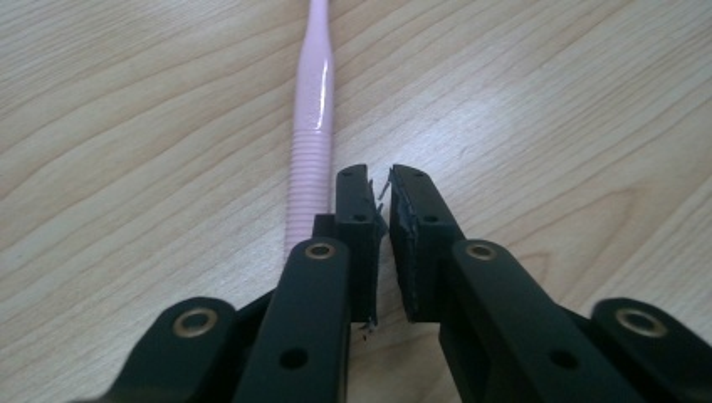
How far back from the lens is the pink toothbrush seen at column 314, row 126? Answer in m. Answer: 0.123 meters
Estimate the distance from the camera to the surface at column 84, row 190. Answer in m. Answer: 0.117 meters
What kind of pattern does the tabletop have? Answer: Light wood grain
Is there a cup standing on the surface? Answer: No, there is no cup in view.
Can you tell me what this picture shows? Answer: A black two-fingered gripper is held over a wood-patterned surface, next to a slender pink object with a ridged section.
